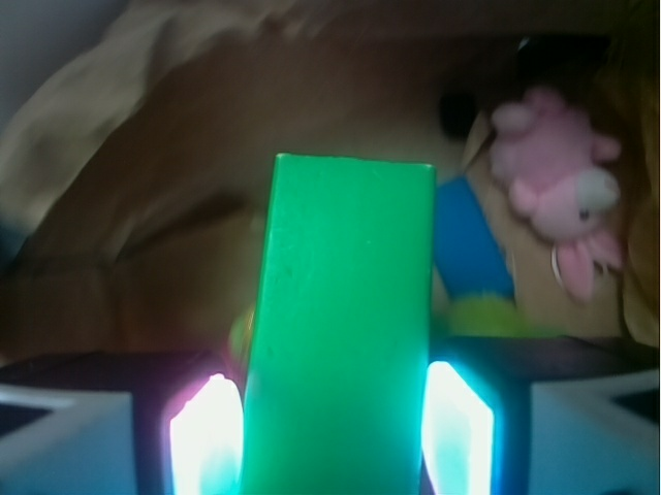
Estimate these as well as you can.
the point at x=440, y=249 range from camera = 16.3cm.
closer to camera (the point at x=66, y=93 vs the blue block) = The point at x=66, y=93.
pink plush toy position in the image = x=559, y=191
